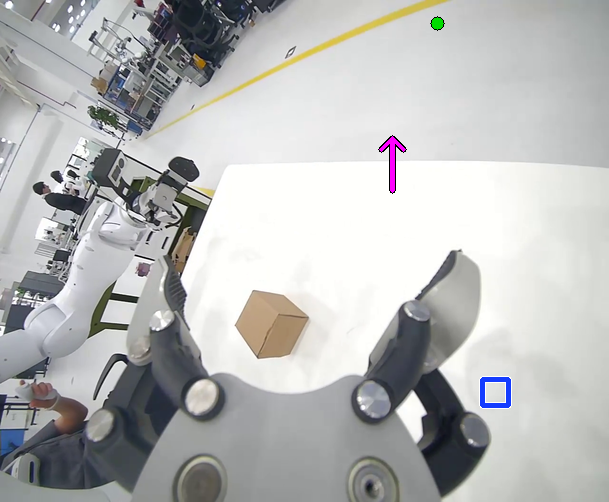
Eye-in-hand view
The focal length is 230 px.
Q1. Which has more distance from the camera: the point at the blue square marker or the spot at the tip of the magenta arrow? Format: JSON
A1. {"result": "spot at the tip of the magenta arrow"}

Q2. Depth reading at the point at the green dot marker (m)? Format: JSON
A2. {"result_m": 1.162}

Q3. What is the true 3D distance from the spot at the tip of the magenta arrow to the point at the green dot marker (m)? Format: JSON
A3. {"result_m": 0.777}

